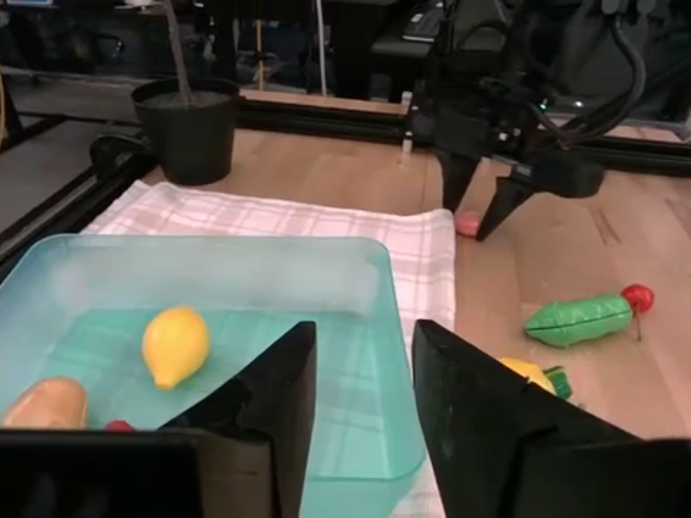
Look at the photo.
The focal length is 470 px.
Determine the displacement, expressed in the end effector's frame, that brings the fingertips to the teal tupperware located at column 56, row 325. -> 21.1 centimeters to the left; 10.8 centimeters down; 21.5 centimeters forward
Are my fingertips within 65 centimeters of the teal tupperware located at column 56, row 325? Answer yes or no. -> yes
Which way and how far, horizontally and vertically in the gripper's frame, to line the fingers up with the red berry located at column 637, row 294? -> 24.5 centimeters to the right; 9.6 centimeters down
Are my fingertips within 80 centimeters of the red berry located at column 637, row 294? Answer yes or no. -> yes
